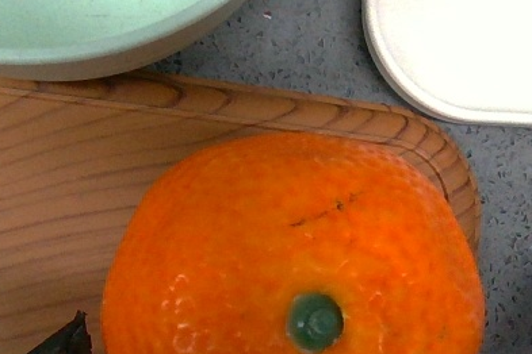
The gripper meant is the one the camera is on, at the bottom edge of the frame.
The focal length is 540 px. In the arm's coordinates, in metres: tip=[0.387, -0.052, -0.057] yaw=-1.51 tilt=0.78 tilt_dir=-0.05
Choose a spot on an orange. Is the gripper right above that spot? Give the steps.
Orange: at (289, 319)
Spot straight below the gripper: (315, 342)
Gap right in the picture ≈ -0.010 m
Gap up in the picture ≈ 0.002 m
Picture right, in the arm's axes = (cos(yaw), sin(yaw)) = (cos(-1.51), sin(-1.51)) = (0.061, -0.998)
Picture up, in the arm's axes = (-sin(yaw), cos(yaw)) = (0.998, 0.061)
Move = gap right × picture right + gap up × picture up = -0.010 × (0.061, -0.998) + 0.002 × (0.998, 0.061) = (0.001, 0.010) m
New position = tip + move = (0.387, -0.052) + (0.001, 0.010) = (0.388, -0.042) m
Distance to move = √(0.001² + 0.010²) = 0.010 m
Lined up (within 0.02 m)? 0.010 < 0.02, so yes
